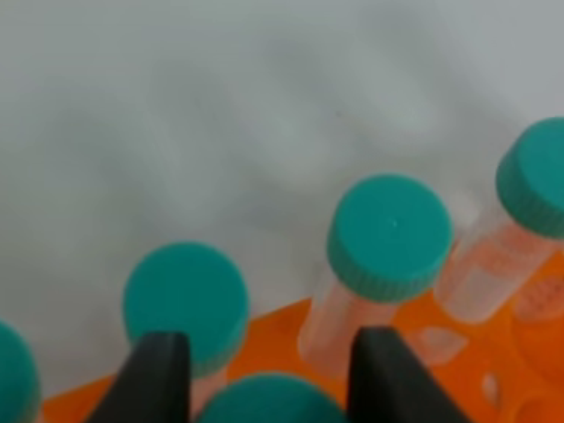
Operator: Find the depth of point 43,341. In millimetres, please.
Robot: The camera is separated from point 43,341 by 290 millimeters.
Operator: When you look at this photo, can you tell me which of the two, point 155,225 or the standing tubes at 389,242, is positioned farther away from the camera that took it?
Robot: As for point 155,225 and the standing tubes at 389,242, the farther away is point 155,225.
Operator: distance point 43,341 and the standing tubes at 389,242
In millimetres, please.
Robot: As the crow flies, point 43,341 to the standing tubes at 389,242 is 150 millimeters.
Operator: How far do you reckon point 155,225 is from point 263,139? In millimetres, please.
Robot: The distance from point 155,225 to point 263,139 is 53 millimeters.
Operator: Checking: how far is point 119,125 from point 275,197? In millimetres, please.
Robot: The 3D distance between point 119,125 and point 275,197 comes to 63 millimeters.
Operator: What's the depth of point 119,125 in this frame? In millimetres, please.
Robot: Point 119,125 is at a depth of 332 millimeters.
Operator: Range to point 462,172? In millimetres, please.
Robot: From the viewpoint of this photo, point 462,172 is 337 millimeters away.
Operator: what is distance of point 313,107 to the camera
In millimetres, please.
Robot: The scene depth at point 313,107 is 345 millimeters.
